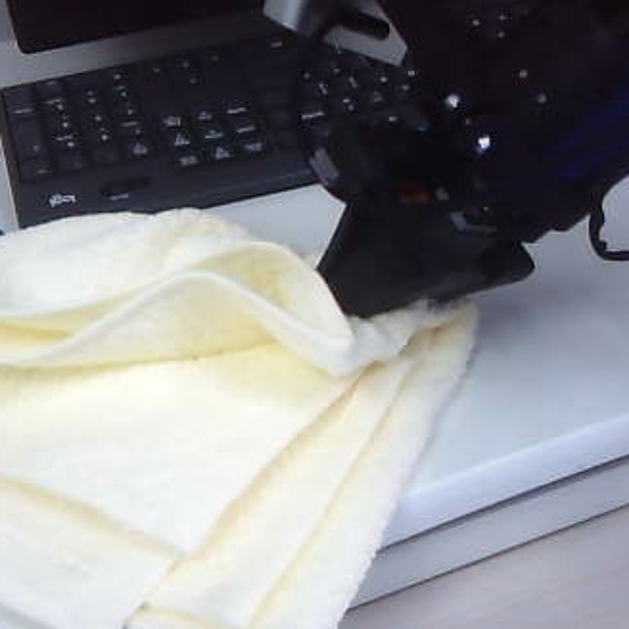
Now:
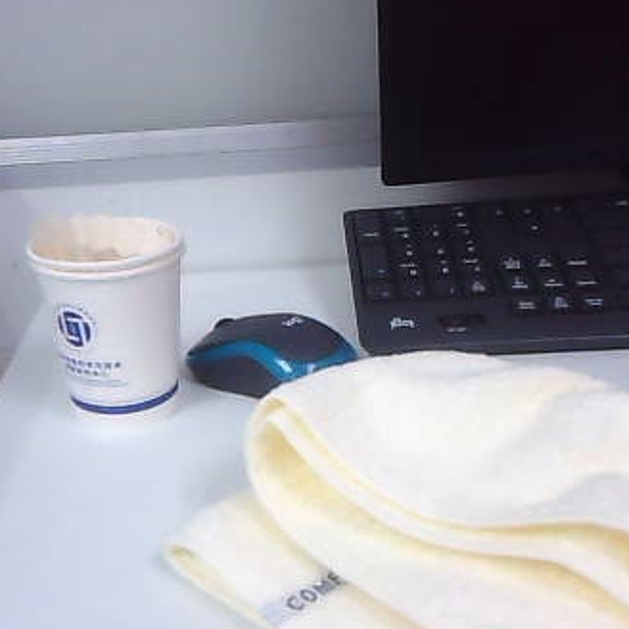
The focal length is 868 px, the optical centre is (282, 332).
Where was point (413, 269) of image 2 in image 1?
[70, 141]
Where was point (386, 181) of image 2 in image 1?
[24, 49]
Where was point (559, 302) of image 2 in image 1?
[220, 152]
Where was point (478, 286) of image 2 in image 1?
[140, 149]
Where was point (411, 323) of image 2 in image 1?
[72, 197]
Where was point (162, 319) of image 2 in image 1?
out of view
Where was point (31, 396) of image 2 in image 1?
out of view
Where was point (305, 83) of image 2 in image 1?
out of view
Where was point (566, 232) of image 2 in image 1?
[225, 82]
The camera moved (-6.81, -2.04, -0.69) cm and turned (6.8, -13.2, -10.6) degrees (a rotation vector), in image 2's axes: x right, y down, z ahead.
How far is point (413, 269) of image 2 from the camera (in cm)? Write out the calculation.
Match in image 1: (70, 141)
Lens distortion: small
With the camera's turn undone = (70, 141) rotated by (-6.8, 13.2, 10.6) degrees = (303, 234)
Parallax in x = 303 - 413 = -110 px
Pixels from centre = 303 - 282 = 21 px
Depth = (focal length * move right - pixels from centre * move ahead) / parallax = (868 * (-6.81) - 21 * (-0.69)) / (-110) = (-5911.08 - (-14.49)) / (-110) = -5896.59 / (-110) = 53.6 cm
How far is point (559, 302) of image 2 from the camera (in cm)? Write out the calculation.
Match in image 1: (220, 152)
Lens distortion: small
With the camera's turn undone = (220, 152) rotated by (-6.8, 13.2, 10.6) degrees = (444, 266)
Parallax in x = 444 - 559 = -115 px
Pixels from centre = 444 - 282 = 162 px
Depth = (focal length * move right - pixels from centre * move ahead) / parallax = (868 * (-6.81) - 162 * (-0.69)) / (-115) = (-5911.08 - (-111.78)) / (-115) = -5799.3 / (-115) = 50.4 cm
